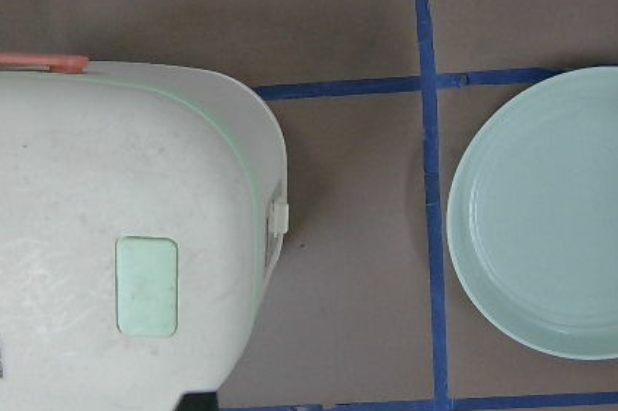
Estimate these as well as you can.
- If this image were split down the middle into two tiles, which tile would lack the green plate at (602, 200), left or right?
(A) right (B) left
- B
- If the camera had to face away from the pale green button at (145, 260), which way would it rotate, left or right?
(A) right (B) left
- A
